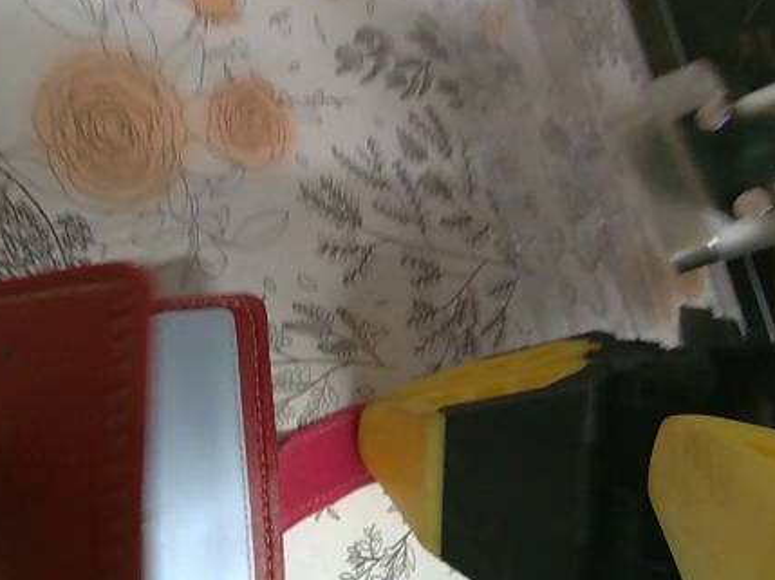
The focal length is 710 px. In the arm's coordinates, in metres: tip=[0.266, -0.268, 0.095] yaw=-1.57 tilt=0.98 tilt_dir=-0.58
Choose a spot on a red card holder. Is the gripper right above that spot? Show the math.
Red card holder: pixel (44, 468)
Spot straight below the gripper: (79, 443)
Error right in the image ≈ -0.030 m
Error up in the image ≈ -0.001 m
Image right, in the arm's axes = (cos(yaw), sin(yaw)) = (cos(-1.57), sin(-1.57)) = (0.001, -1.000)
Image up, in the arm's axes = (-sin(yaw), cos(yaw)) = (1.000, 0.001)
Move = error right × image right + error up × image up = -0.030 × (0.001, -1.000) + (-0.001) × (1.000, 0.001) = (-0.001, 0.030) m
New position = tip + move = (0.266, -0.268) + (-0.001, 0.030) = (0.265, -0.238) m
Distance to move = √((-0.001)² + 0.030²) = 0.030 m
Lined up (within 0.02 m)? 0.030 ≥ 0.02, so no
